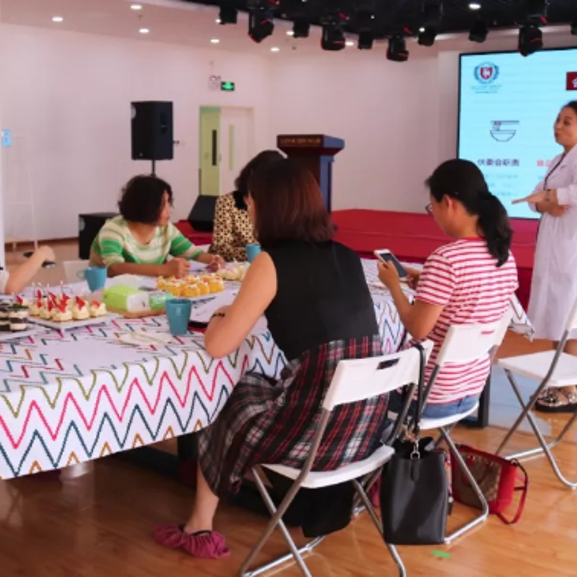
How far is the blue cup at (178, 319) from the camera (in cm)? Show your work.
Edges: (178, 298), (178, 335)
True size ≈ 11.7 cm
Apparent size = 335 - 298 = 37 px
Focal length ≈ 900 px
Distance from the camera = focal length * true size / apparent size = 900 * 11.7 / 37 = 284.6 cm
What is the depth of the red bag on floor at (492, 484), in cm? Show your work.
Edges: (451, 469), (527, 495)
True size ≈ 30.4 cm
Apparent size = sqrt((527 - 451)^2 + (495 - 469)^2) = 80 px
Distance from the camera = focal length * true size / apparent size = 900 * 30.4 / 80 = 342.0 cm
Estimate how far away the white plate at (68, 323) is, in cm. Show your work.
Edges: (28, 319), (118, 316)
True size ≈ 29.0 cm
Apparent size = sqrt((118 - 28)^2 + (319 - 316)^2) = 90 px
Distance from the camera = focal length * true size / apparent size = 900 * 29.0 / 90 = 290.0 cm
